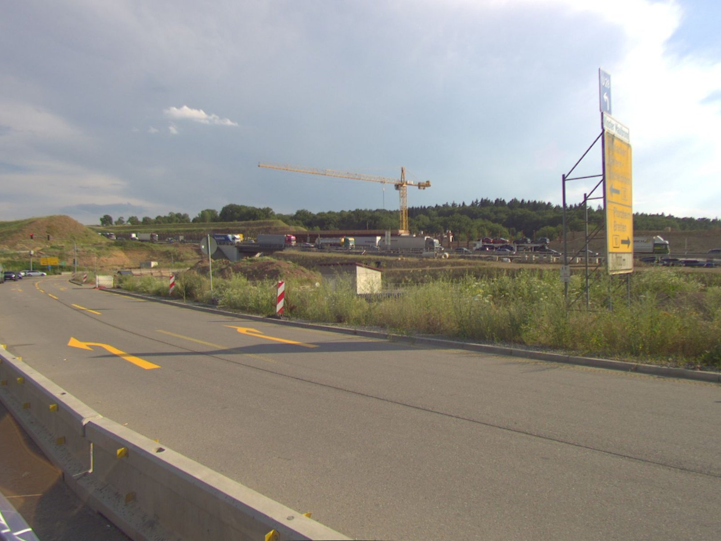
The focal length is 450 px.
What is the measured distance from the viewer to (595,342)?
869 centimetres

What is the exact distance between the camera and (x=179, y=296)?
22892mm

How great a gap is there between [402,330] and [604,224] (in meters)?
5.14

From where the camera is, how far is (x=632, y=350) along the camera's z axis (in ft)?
27.2

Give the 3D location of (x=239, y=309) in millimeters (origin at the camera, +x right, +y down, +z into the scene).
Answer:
(-4748, 1483, 17360)

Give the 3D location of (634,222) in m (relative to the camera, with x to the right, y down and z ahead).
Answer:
(6.65, -1.13, 11.23)

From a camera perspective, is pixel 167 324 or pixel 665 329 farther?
pixel 167 324

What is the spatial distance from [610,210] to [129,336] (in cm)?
1156

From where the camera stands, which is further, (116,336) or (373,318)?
(373,318)

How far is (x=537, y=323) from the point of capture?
367 inches

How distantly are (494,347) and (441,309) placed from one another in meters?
2.32

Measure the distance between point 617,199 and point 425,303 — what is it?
16.3 feet

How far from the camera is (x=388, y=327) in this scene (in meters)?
11.9

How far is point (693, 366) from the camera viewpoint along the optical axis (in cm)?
691

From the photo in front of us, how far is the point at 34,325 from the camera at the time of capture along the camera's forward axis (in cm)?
1313

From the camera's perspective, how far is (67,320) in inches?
578

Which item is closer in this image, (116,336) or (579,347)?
(579,347)

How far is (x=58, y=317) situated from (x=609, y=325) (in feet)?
56.6

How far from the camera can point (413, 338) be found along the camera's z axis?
32.9 feet

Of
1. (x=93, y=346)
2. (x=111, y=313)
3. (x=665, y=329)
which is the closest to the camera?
(x=665, y=329)

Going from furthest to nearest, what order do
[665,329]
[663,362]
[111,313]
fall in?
[111,313], [665,329], [663,362]

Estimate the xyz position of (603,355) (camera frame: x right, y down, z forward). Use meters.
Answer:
(4.23, 1.44, 8.04)

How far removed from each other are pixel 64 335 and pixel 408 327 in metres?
8.81
